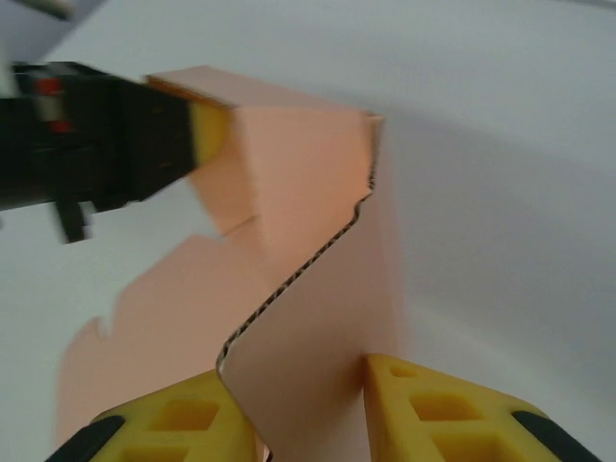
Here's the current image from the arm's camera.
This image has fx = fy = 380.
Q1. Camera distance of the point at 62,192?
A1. 0.150 m

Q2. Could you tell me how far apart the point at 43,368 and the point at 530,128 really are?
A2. 0.464 m

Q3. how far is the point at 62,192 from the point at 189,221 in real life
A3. 0.199 m

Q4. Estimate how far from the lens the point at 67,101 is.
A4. 0.151 m

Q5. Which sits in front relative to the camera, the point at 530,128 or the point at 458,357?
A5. the point at 458,357

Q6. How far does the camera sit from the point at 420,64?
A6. 0.376 m

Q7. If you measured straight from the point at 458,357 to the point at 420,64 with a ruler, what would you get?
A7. 0.281 m

